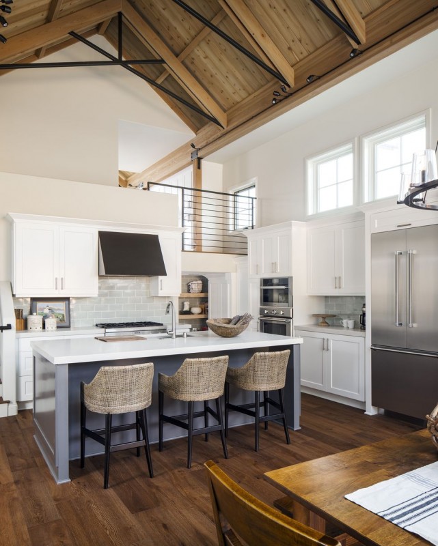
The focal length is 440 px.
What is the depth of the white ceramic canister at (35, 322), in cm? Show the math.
Opposite edges: (35, 313), (34, 331)
Physical size ≈ 23.9 cm
Size in pixels = √((35 − 34)² + (331 − 313)²) = 18 px
Depth = focal length × physical size / size in pixels = 440 × 23.9 / 18 = 584.2 cm
